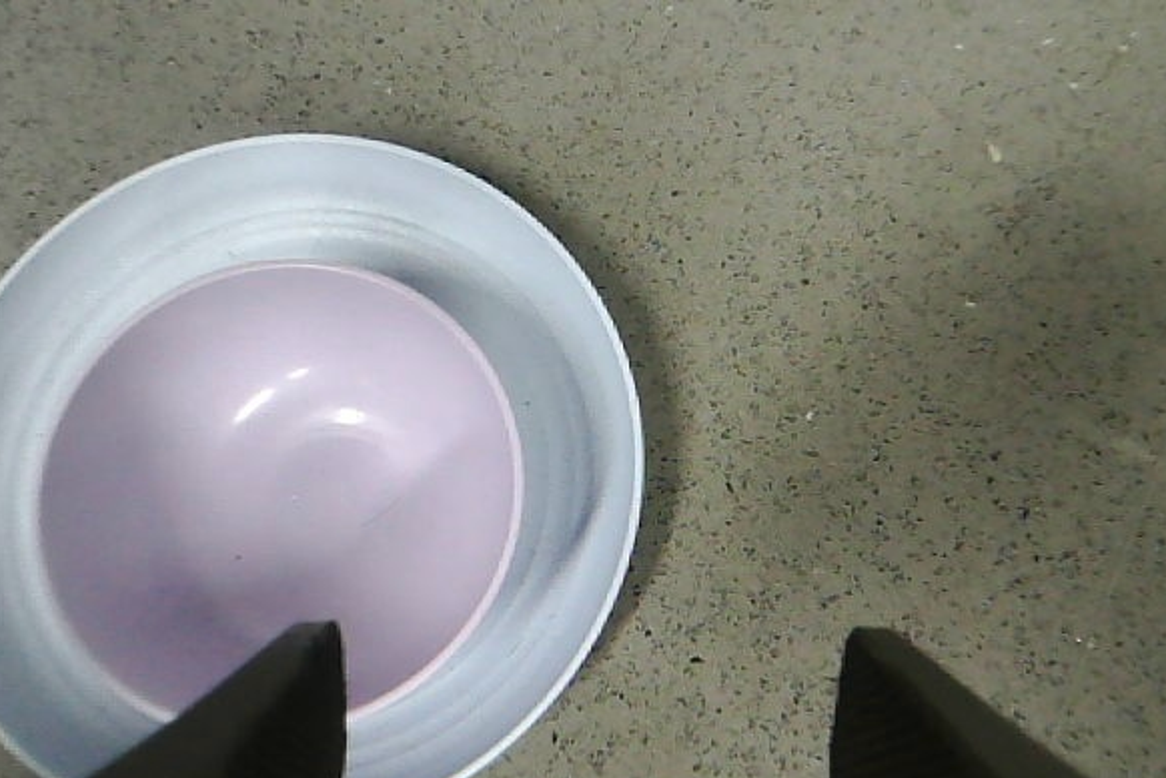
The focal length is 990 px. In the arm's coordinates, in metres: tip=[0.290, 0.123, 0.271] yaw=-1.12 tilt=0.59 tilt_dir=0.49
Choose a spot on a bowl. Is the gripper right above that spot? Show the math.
Bowl: at (377, 209)
Spot straight below the gripper: (601, 676)
Error right in the image ≈ -0.080 m
Error up in the image ≈ 0.156 m
Image right, in the arm's axes = (cos(yaw), sin(yaw)) = (cos(-1.12), sin(-1.12)) = (0.436, -0.900)
Image up, in the arm's axes = (-sin(yaw), cos(yaw)) = (0.900, 0.436)
Move = error right × image right + error up × image up = -0.080 × (0.436, -0.900) + 0.156 × (0.900, 0.436) = (0.106, 0.140) m
Target = tip + move = (0.290, 0.123) + (0.106, 0.140) = (0.396, 0.263) m
Distance to move = √(0.106² + 0.140²) = 0.176 m
Lined up (within 0.02 m)? 0.176 ≥ 0.02, so no
